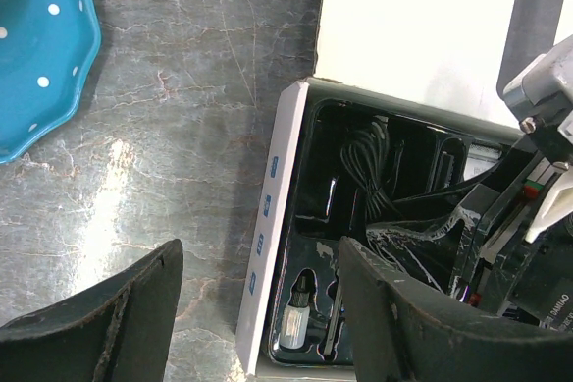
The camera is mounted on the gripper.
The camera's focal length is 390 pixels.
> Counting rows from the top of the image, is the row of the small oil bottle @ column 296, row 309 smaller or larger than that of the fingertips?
The row number is larger for the small oil bottle @ column 296, row 309.
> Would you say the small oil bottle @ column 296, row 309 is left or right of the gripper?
It's right for the small oil bottle @ column 296, row 309.
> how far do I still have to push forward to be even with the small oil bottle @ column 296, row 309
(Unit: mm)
35 mm in the pointing direction.
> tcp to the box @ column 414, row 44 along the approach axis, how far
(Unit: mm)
About 171 mm, forward only.
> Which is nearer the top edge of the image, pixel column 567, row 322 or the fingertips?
The fingertips are nearer the top of the image than pixel column 567, row 322.
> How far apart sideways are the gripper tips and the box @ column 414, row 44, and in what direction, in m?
0.106 m right to line up with the box @ column 414, row 44.
